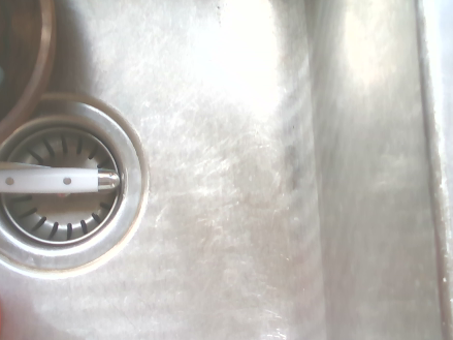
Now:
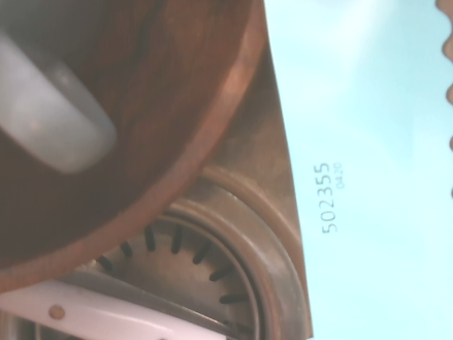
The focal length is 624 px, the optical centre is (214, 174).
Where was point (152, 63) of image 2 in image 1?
[14, 50]
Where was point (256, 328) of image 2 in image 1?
[111, 161]
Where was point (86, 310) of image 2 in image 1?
[24, 177]
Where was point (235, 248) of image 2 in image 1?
[88, 127]
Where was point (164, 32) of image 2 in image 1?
[15, 34]
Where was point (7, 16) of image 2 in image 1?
out of view
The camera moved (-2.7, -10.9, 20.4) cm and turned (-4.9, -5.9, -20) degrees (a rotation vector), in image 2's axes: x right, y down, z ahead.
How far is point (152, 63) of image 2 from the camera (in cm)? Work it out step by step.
Match in image 1: (14, 50)
Lens distortion: small
Corrected for the turn = (14, 50) rotated by (4.9, 5.9, 20) degrees = (141, -53)
Shift in y = -53 − 63 = -116 px
Pixels from centre = -53 − 174 = -227 px
Depth = (focal length × move down − pixels from centre × move ahead) / shift = (624 × (-10.9) − (-227) × 20.4) / (-116) = (-6801.6 − (-4630.8)) / (-116) = -2170.8 / (-116) = 18.7 cm
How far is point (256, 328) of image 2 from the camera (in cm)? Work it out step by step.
Match in image 1: (111, 161)
Lens distortion: small
Corrected for the turn = (111, 161) rotated by (4.9, 5.9, 20) degrees = (194, 85)
Shift in y = 85 − 328 = -243 px
Pixels from centre = 85 − 174 = -89 px
Depth = (focal length × move down − pixels from centre × move ahead) / shift = (624 × (-10.9) − (-89) × 20.4) / (-243) = (-6801.6 − (-1815.6)) / (-243) = -4986 / (-243) = 20.5 cm
